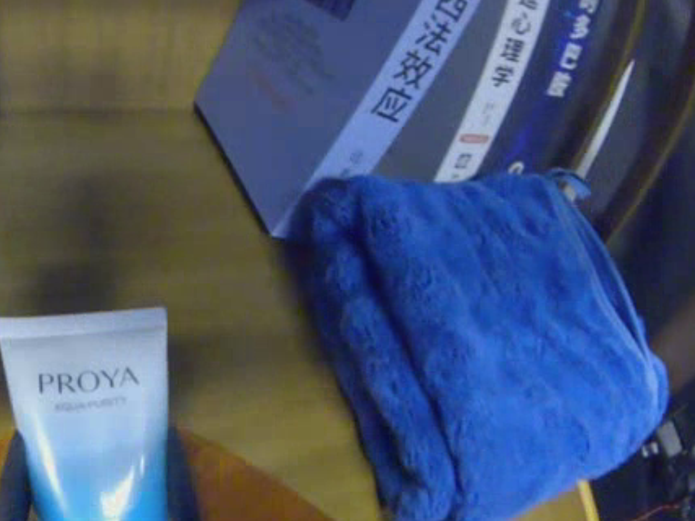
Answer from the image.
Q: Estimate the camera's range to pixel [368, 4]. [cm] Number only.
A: 23.7
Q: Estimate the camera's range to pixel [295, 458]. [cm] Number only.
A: 20.0
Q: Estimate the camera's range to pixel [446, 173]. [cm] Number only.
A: 30.4
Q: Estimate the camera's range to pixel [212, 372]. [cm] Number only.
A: 21.5
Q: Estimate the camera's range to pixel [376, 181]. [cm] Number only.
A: 23.1
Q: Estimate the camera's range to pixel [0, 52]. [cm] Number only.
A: 26.8
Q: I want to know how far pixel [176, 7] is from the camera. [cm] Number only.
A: 30.9
